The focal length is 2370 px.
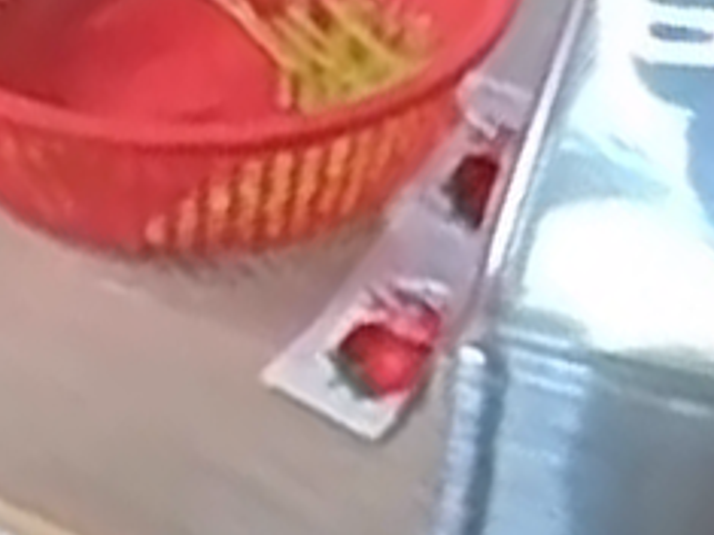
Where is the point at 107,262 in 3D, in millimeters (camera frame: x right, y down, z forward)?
(-51, -1, 481)

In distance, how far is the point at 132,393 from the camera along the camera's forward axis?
0.456 meters

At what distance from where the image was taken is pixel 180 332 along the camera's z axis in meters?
0.468

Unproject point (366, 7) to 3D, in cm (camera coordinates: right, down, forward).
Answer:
(0.2, -6.0, 55.6)

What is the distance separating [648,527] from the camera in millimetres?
389

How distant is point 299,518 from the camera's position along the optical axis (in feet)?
1.424

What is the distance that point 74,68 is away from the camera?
528 millimetres

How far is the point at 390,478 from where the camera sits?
44.1cm

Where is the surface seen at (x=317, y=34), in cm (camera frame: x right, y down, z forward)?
(-0.9, -5.3, 54.2)

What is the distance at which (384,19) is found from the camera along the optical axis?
1.808 ft

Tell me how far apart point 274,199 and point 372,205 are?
0.032m

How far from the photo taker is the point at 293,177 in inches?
18.28

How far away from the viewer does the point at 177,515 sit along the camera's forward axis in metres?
0.431
